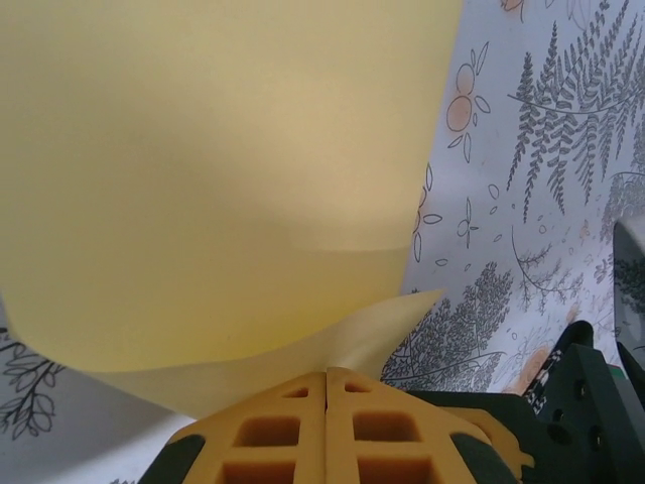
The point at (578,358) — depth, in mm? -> about 123 millimetres
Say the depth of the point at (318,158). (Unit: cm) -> about 9.3 centimetres
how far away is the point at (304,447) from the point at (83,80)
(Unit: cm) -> about 6.6 centimetres
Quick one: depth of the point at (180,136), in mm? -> about 72 millimetres
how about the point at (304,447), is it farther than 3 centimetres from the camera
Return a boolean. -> true
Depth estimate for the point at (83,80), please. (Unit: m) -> about 0.061 metres
